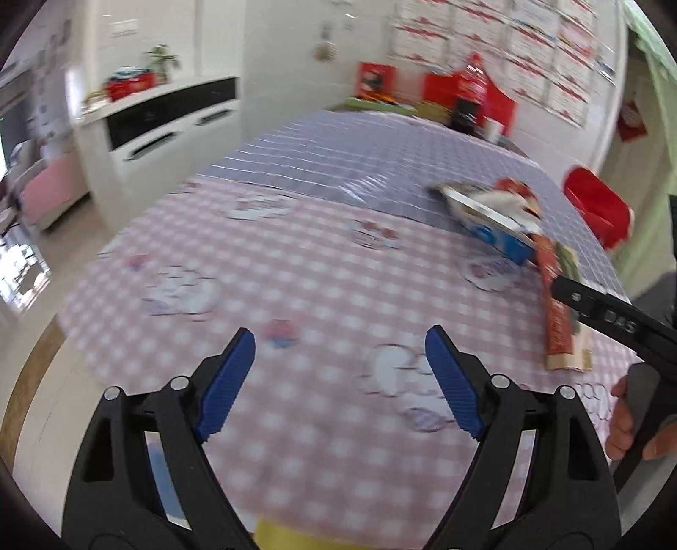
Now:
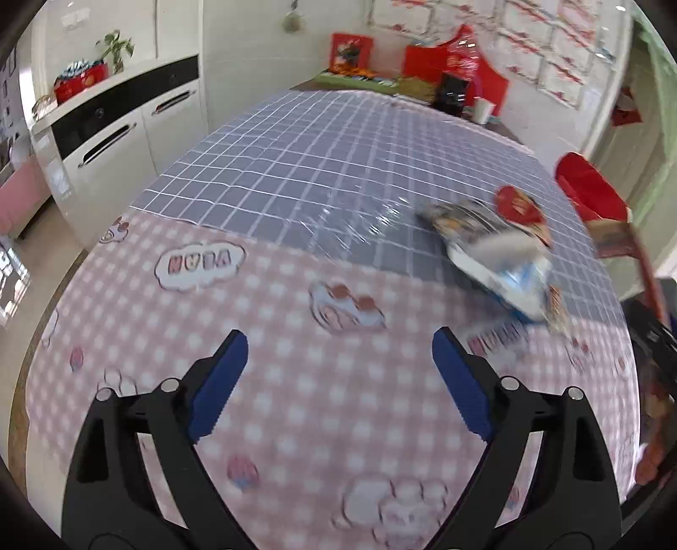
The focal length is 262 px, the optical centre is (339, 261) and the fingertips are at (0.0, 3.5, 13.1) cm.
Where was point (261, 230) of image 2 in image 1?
[308, 190]
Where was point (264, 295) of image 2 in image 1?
[312, 224]
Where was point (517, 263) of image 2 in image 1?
[503, 209]
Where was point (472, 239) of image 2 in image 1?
[467, 195]
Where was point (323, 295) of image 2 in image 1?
[357, 225]
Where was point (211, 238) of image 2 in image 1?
[270, 193]
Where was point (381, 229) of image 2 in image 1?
[400, 196]
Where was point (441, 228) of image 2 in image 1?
[445, 191]
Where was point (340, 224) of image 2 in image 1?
[368, 191]
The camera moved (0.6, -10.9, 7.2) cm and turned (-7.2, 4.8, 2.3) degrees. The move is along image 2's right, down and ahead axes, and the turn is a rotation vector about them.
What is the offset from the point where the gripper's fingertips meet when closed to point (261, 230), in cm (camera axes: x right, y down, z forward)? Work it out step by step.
Same point in image 1: (308, 190)
Lens distortion: small
With the camera's turn undone = (308, 190) rotated by (7.2, -4.8, -2.3) degrees = (280, 154)
Shift in y = 154 - 230 = -76 px
Pixels from centre = 154 - 261 = -107 px
Depth = (focal length * move down - pixels from centre * move ahead) / shift = (262 * (-10.9) - (-107) * 7.2) / (-76) = (-2855.8 - (-770.4)) / (-76) = -2085.4 / (-76) = 27.4 cm
Right of the camera: about -8.6 cm
Down from the camera: about -3.4 cm
From the fingertips = (right, down, depth) - fingertips = (-8.6, -3.4, 27.4) - (0.0, 3.5, 13.1) = (-8.6, -6.9, 14.3) cm
Between the fingers? no
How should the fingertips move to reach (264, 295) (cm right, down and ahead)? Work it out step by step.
Same point in image 1: (312, 224)
Lens distortion: small
With the camera's turn undone = (312, 224) rotated by (7.2, -4.8, -2.3) degrees = (286, 191)
Shift in y = 191 - 295 = -104 px
Pixels from centre = 191 - 261 = -70 px
Depth = (focal length * move down - pixels from centre * move ahead) / shift = (262 * (-10.9) - (-70) * 7.2) / (-104) = (-2855.8 - (-504)) / (-104) = -2351.8 / (-104) = 22.6 cm
Right of the camera: about -6.8 cm
Down from the camera: about 3.0 cm
From the fingertips = (right, down, depth) - fingertips = (-6.8, 3.0, 22.6) - (0.0, 3.5, 13.1) = (-6.8, -0.5, 9.5) cm
Between the fingers? no
